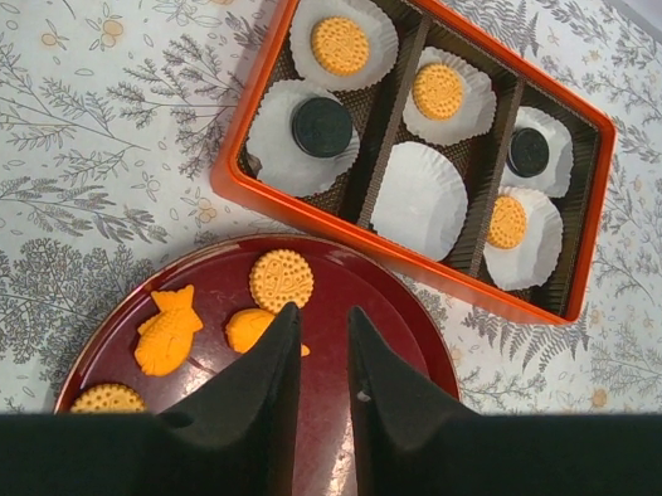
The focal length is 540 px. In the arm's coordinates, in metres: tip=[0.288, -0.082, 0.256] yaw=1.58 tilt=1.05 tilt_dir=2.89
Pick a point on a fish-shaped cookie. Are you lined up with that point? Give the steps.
Fish-shaped cookie: pixel (168, 330)
Spot straight below the gripper: (184, 313)
Error right in the picture ~ -0.011 m
Error up in the picture ~ -0.011 m
Picture right, in the arm's axes = (cos(yaw), sin(yaw)) = (cos(1.58), sin(1.58)) = (-0.009, 1.000)
Picture up, in the arm's axes = (-sin(yaw), cos(yaw)) = (-1.000, -0.009)
Move = error right * picture right + error up * picture up = -0.011 * (-0.009, 1.000) + (-0.011) * (-1.000, -0.009) = (0.011, -0.011) m
Goal = tip + move = (0.288, -0.082) + (0.011, -0.011) = (0.299, -0.093) m
Length of the move = sqrt(0.011**2 + (-0.011)**2) = 0.016 m
Lined up (within 0.02 m)? 0.016 < 0.02, so yes
